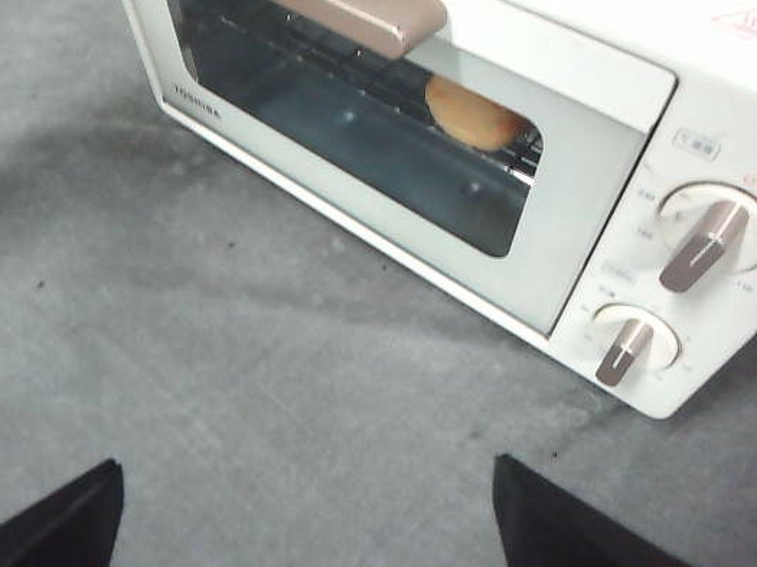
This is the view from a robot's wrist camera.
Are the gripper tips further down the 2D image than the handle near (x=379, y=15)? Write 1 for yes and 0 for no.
1

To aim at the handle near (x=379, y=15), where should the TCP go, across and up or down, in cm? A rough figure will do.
right 2 centimetres and up 9 centimetres

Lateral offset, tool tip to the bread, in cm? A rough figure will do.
right 9 centimetres

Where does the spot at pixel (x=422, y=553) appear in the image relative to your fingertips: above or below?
below

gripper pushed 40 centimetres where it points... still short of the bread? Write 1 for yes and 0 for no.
0

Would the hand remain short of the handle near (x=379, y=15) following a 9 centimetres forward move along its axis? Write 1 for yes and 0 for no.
1

